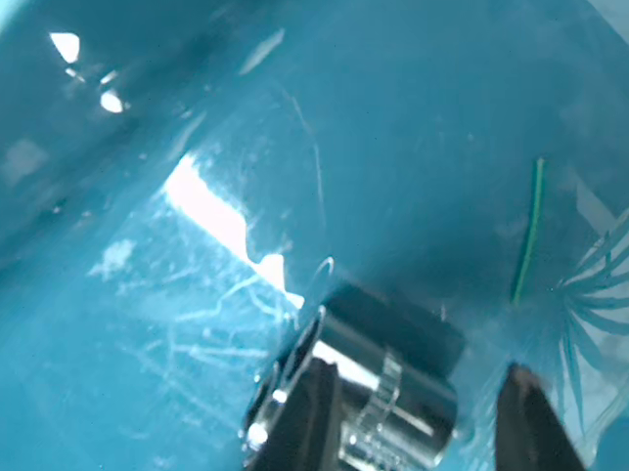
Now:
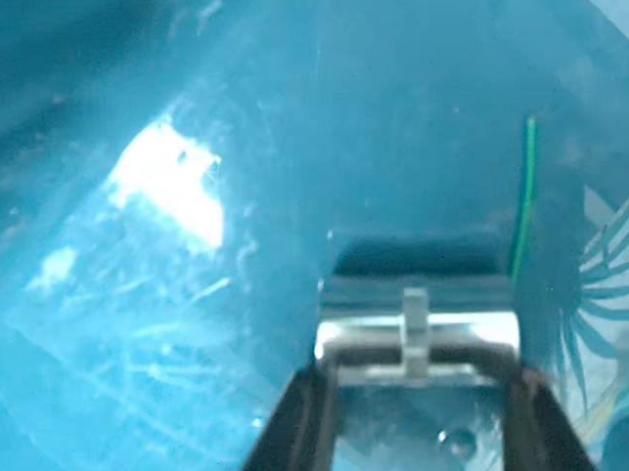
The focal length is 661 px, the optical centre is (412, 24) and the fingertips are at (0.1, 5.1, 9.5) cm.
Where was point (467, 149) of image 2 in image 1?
[481, 170]
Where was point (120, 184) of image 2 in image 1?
[175, 188]
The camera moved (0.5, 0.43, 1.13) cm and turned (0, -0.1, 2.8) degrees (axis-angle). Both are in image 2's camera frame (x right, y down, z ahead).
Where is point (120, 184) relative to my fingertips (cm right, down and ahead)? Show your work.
Same point in image 1: (175, 188)
Lens distortion: small
Corrected for the turn = (175, 188) rotated by (0, 0.1, -2.8) degrees = (185, 199)
Disparity in x = 185 − 120 = 65 px
Pixels from centre = 185 − 412 = -227 px
Depth = (focal length × move right − pixels from centre × move ahead) ÷ disparity = (661 × 0.5 − (-227) × 1.13) ÷ 65 = (330.5 − (-256.51)) ÷ 65 = 587.01 ÷ 65 = 9.0 cm
Right of the camera ≈ -4.0 cm
Down from the camera ≈ 2.0 cm
From the fingertips = (right, down, depth) − fingertips = (-4.0, 2.0, 9.0) − (0.1, 5.1, 9.5) = (-4.1, -3.1, -0.5) cm
Between the fingers? no
